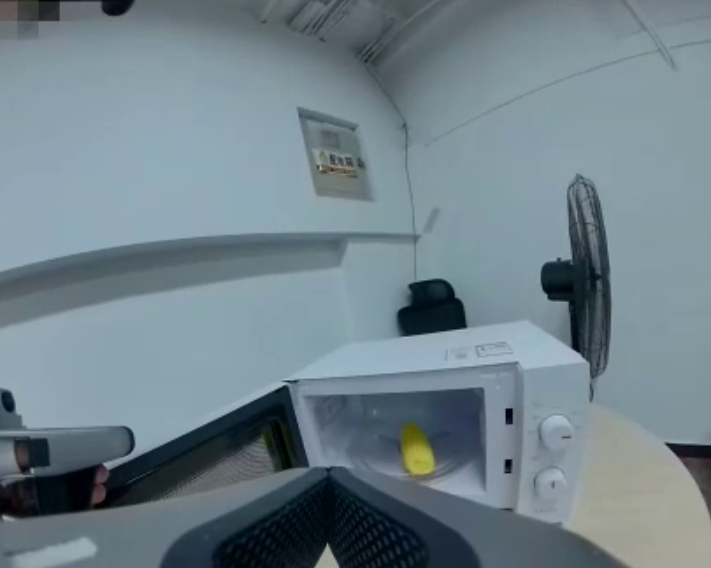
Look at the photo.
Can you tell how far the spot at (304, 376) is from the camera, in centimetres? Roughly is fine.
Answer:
It's about 42 cm away.
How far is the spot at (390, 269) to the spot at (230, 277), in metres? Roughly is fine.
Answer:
Somewhere around 0.96 m.
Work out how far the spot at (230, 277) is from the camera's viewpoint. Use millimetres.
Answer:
Estimated at 1128 mm.
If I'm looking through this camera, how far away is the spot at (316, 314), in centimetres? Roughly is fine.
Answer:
139 cm, roughly.
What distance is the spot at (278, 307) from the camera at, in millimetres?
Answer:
I'd estimate 1251 mm.
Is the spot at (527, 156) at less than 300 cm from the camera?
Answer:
Yes.
